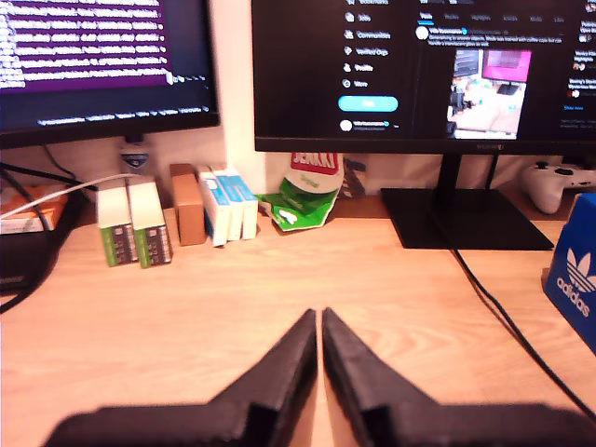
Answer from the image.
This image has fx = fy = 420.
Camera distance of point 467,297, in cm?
about 43.4 centimetres
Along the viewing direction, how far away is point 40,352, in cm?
about 35.3 centimetres
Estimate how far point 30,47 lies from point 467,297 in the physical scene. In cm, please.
about 50.1 centimetres
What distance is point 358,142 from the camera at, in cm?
about 49.4 centimetres
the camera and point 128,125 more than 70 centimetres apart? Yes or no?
no
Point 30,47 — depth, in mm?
about 412 millimetres
